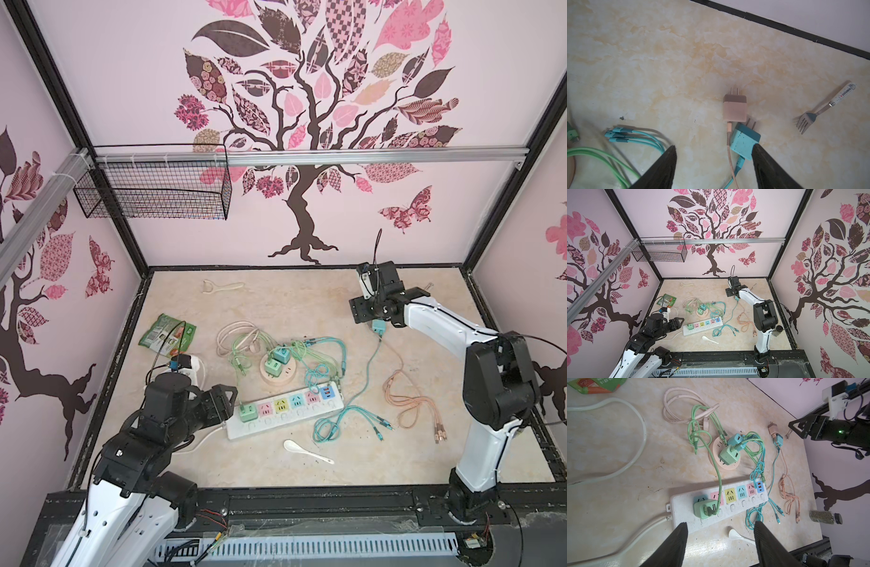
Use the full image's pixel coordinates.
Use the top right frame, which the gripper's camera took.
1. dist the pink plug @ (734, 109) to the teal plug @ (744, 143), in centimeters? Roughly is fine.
~6 cm
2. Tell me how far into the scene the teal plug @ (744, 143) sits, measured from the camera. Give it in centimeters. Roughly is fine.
~18 cm
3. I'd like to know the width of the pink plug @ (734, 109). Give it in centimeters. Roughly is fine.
~4 cm
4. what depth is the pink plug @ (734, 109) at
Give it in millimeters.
~190 mm
